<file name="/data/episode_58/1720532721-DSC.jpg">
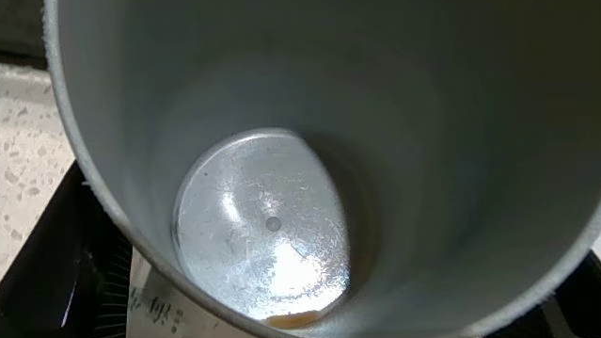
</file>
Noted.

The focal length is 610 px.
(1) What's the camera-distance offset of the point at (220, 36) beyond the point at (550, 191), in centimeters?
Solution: 4.5 centimeters
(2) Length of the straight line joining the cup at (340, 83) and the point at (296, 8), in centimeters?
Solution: 2.3 centimeters
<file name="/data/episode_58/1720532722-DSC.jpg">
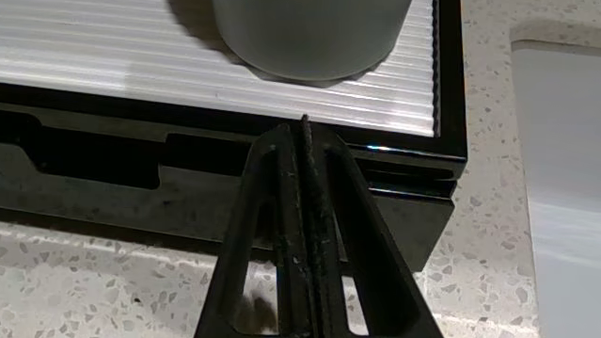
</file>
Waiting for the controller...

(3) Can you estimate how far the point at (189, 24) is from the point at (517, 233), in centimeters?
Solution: 14.4 centimeters
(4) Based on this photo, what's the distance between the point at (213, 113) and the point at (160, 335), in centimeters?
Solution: 8.0 centimeters
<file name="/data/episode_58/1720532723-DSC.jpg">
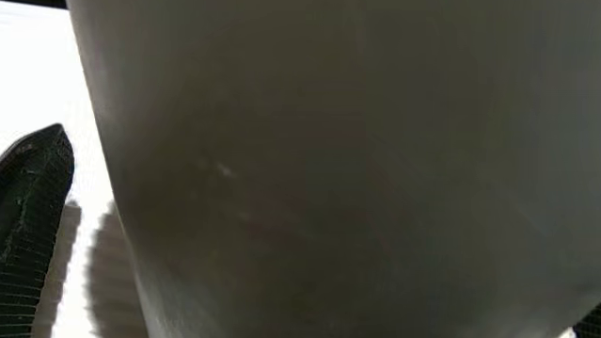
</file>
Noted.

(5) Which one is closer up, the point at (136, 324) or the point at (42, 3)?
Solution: the point at (136, 324)
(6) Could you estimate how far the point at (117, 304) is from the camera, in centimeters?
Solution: 12.5 centimeters
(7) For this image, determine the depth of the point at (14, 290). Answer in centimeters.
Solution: 9.5 centimeters
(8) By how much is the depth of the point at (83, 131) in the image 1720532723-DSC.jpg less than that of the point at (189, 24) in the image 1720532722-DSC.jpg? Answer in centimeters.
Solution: 3.6 centimeters
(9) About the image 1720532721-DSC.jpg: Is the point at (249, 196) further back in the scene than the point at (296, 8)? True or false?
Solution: true
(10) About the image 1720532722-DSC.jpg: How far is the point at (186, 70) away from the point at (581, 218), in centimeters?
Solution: 30.9 centimeters
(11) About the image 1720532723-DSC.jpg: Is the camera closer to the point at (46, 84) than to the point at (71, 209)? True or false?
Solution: false
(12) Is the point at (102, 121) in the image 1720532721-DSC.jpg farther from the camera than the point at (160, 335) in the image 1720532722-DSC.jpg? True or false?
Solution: false
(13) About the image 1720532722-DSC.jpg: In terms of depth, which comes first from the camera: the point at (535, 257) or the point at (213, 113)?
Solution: the point at (213, 113)
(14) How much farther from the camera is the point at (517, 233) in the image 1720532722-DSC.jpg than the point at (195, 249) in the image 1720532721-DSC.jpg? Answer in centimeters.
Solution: 8.7 centimeters
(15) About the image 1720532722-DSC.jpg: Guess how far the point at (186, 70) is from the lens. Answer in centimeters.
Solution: 18.3 centimeters
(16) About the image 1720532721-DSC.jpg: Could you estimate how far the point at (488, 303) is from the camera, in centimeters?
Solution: 6.9 centimeters
